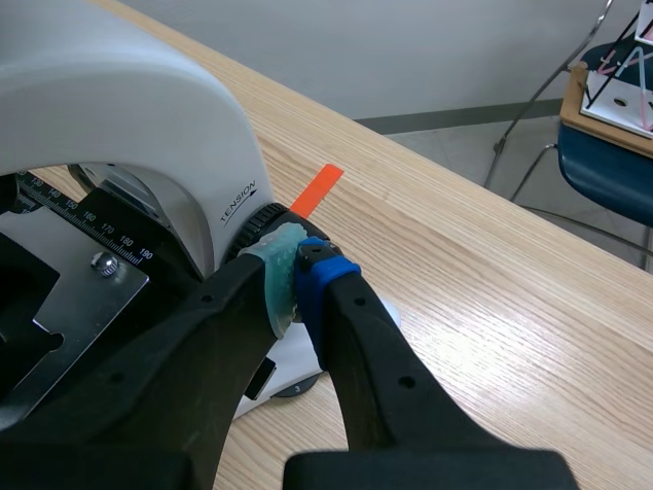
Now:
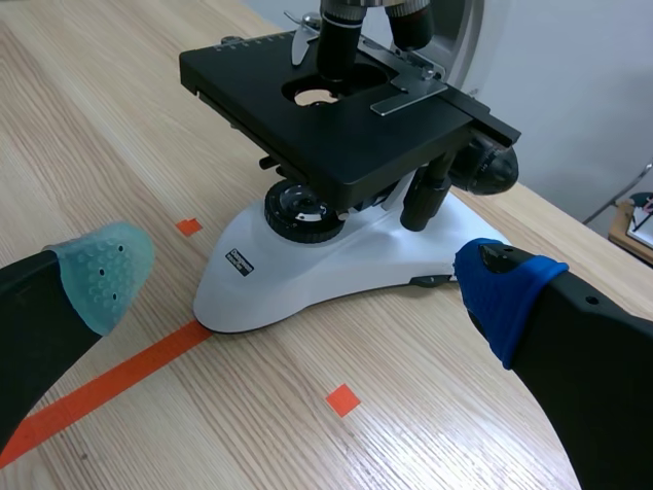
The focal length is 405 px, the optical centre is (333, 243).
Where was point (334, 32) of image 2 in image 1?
out of view
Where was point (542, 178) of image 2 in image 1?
[485, 50]
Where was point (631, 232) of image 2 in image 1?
[585, 109]
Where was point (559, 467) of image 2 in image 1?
out of view
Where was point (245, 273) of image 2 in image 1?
out of view
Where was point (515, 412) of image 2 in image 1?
out of view
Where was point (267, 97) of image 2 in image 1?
out of view
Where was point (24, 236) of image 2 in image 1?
out of view
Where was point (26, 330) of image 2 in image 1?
on the gripper
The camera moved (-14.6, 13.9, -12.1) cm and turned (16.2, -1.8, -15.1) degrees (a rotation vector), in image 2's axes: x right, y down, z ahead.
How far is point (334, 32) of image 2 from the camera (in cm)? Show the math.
Same point in image 1: out of view, so can't triangulate
Depth by eye ≈ 22.4 cm
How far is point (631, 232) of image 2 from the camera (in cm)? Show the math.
Same point in image 1: (585, 109)
Lens distortion: small
With the camera's turn undone = (585, 109) rotated by (-16.2, 1.8, 15.1) degrees = (607, 295)
Parallax in y = 295 - 232 = 63 px
Pixels from centre = 295 - 243 = 52 px
Depth = (focal length · move down - pixels from centre · move ahead) / parallax = (405 · 13.9 - 52 · (-12.1)) / 63 = (5629.5 - (-629.2)) / 63 = 6258.7 / 63 = 99.3 cm
